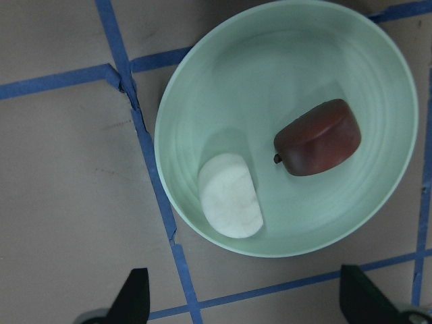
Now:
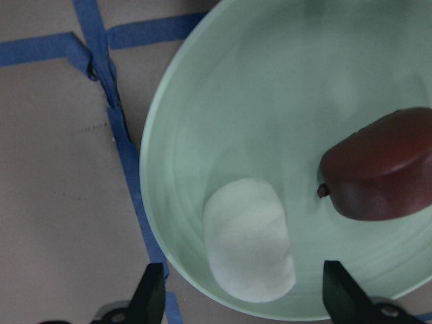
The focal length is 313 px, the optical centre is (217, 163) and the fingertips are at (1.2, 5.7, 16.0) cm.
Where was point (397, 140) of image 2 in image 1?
[318, 119]
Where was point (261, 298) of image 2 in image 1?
[239, 233]
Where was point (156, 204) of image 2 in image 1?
[166, 171]
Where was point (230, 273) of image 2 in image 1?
[216, 214]
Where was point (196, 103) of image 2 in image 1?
[188, 103]
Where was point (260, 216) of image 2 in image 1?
[233, 173]
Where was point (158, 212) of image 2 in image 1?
[167, 176]
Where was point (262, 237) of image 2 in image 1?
[235, 187]
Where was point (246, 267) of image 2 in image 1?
[226, 209]
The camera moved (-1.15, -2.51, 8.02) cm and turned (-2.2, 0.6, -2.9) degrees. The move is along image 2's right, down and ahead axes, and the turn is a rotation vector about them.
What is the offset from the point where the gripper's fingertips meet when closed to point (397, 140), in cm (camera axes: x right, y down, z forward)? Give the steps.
Same point in image 1: (318, 119)
Lens distortion: small
Without the rotation = (318, 119) rotated by (2.2, -0.6, 2.9) degrees = (317, 112)
Shift in x = 317 − 397 = -80 px
Pixels from centre = 317 − 217 = 100 px
Depth = (focal length × move right − pixels from centre × move ahead) ÷ shift = (313 × (-1.15) − 100 × 8.02) ÷ (-80) = (-359.95 − 802) ÷ (-80) = -1161.95 ÷ (-80) = 14.5 cm
Right of the camera = (x − centre x) × depth ÷ focal length = (397 − 217) × 14.5 ÷ 313 = 8.3 cm
Down from the camera = (y − centre y) × depth ÷ focal length = (140 − 163) × 14.5 ÷ 313 = -1.1 cm
Offset = (right, down, depth) − fingertips = (8.3, -1.1, 14.5) − (1.2, 5.7, 16.0) = (7.1, -6.8, -1.5) cm
Between the fingers? no
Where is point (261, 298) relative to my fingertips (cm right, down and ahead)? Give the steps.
Same point in image 1: (239, 233)
Lens distortion: small
Without the rotation = (239, 233) rotated by (2.2, -0.6, 2.9) degrees = (232, 221)
Shift in y = 221 − 298 = -77 px
Pixels from centre = 221 − 163 = 58 px
Depth = (focal length × move down − pixels from centre × move ahead) ÷ shift = (313 × (-2.51) − 58 × 8.02) ÷ (-77) = (-785.63 − 465.16) ÷ (-77) = -1250.79 ÷ (-77) = 16.2 cm
Right of the camera = (x − centre x) × depth ÷ focal length = (261 − 217) × 16.2 ÷ 313 = 2.3 cm
Down from the camera = (y − centre y) × depth ÷ focal length = (298 − 163) × 16.2 ÷ 313 = 7.0 cm
Offset = (right, down, depth) − fingertips = (2.3, 7.0, 16.2) − (1.2, 5.7, 16.0) = (1.1, 1.3, 0.2) cm
Between the fingers? maybe
